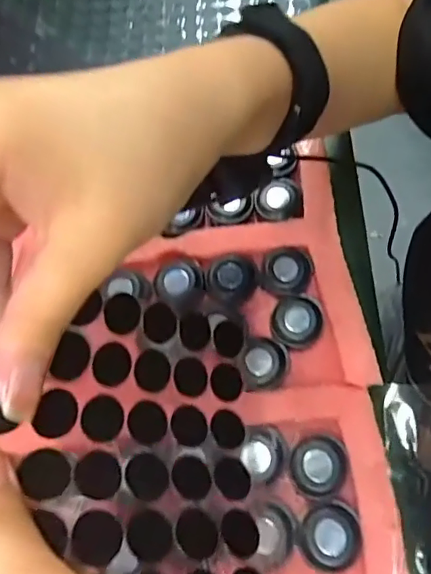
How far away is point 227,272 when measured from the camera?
0.315 metres

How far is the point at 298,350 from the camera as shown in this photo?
30.1 centimetres

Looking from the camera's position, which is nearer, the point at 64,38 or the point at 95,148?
the point at 95,148

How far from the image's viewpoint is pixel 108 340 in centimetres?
17.6

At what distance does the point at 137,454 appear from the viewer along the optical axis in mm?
172

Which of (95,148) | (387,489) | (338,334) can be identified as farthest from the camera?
(338,334)

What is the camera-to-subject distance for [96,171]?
13.4 centimetres

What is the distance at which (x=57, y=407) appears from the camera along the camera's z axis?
163mm

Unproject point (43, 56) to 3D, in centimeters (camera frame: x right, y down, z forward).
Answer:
(-13.4, -18.5, 42.5)

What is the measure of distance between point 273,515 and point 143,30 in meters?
0.361

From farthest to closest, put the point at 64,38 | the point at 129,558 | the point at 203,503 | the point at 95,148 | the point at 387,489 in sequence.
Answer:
the point at 64,38
the point at 387,489
the point at 203,503
the point at 129,558
the point at 95,148

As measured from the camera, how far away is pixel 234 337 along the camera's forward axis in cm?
20.8

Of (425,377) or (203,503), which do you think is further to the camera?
(425,377)

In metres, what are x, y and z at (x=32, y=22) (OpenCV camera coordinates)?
(-0.148, -0.219, 0.439)

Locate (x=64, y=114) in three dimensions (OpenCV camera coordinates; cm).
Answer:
(-3.5, -4.2, 12.9)

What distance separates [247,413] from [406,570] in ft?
0.323

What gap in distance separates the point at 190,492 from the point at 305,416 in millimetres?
124

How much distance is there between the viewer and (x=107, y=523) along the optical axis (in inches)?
6.18

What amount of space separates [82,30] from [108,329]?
1.153 ft

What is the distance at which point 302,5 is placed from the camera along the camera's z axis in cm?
42.8

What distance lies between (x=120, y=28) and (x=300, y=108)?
28.0 centimetres

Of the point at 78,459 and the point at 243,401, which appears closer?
the point at 78,459
